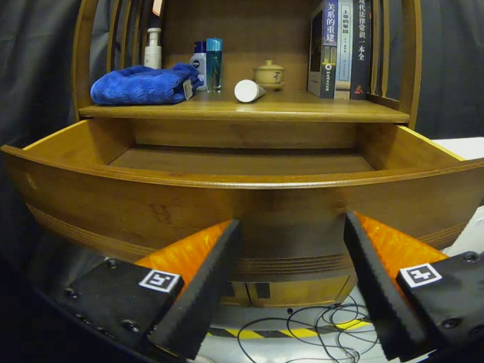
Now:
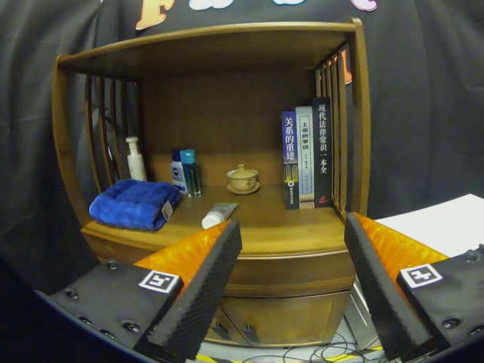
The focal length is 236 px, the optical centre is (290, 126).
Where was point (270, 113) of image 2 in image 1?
[301, 18]
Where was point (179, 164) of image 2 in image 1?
[202, 55]
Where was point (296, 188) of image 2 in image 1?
[333, 73]
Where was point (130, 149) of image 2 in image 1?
[150, 40]
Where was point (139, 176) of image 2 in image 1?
[155, 66]
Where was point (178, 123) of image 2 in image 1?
[203, 25]
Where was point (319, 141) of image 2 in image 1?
[358, 28]
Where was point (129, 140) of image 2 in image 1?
[151, 30]
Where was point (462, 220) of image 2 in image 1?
[480, 149]
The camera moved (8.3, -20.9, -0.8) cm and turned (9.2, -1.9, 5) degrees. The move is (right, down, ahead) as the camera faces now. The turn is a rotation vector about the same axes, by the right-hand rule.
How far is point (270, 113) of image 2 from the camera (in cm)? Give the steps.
In image 1: (301, 18)
Lens distortion: too large to triangulate
Estimated depth ≈ 67.0 cm
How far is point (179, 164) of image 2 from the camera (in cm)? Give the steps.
In image 1: (202, 55)
Lens distortion: too large to triangulate
Estimated depth ≈ 58.4 cm
